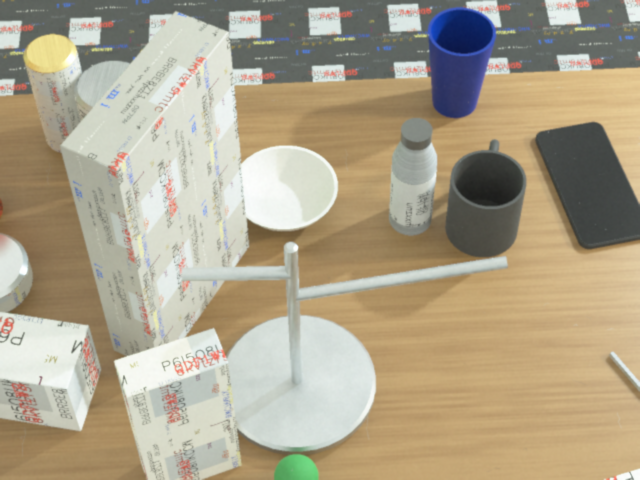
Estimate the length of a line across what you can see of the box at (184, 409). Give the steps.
Actual size ≈ 8.6 cm
Opposite edges: (131, 424), (232, 397)
Size in pixels = √((232 − 131)² + (424 − 397)²) = 105 px
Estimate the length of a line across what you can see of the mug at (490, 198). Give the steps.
Actual size ≈ 7.2 cm
Opposite edges: (449, 191), (522, 204)
Size in pixels = √((522 − 449)² + (204 − 191)²) = 74 px
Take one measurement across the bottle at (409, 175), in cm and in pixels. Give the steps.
Actual size ≈ 4.4 cm
Opposite edges: (391, 174), (435, 178)
Size in pixels = √((435 − 391)² + (178 − 174)²) = 44 px
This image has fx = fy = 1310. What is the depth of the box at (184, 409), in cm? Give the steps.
Distance from the camera = focal length × actual size ÷ size in pixels = 1310 × 8.6 ÷ 105 = 107.3 cm
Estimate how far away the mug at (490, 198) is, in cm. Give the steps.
Distance from the camera = focal length × actual size ÷ size in pixels = 1310 × 7.2 ÷ 74 = 127.5 cm
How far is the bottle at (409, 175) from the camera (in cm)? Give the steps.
Distance from the camera = focal length × actual size ÷ size in pixels = 1310 × 4.4 ÷ 44 = 131.0 cm
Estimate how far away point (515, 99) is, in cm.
145.5
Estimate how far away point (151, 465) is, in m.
1.132
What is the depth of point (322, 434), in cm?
119.8
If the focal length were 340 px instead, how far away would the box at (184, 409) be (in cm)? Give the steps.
Distance from the camera = focal length × actual size ÷ size in pixels = 340 × 8.6 ÷ 105 = 27.8 cm
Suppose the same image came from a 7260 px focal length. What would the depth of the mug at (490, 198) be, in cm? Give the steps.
Distance from the camera = focal length × actual size ÷ size in pixels = 7260 × 7.2 ÷ 74 = 706.4 cm
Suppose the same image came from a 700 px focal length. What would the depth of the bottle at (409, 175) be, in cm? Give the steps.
Distance from the camera = focal length × actual size ÷ size in pixels = 700 × 4.4 ÷ 44 = 70.0 cm
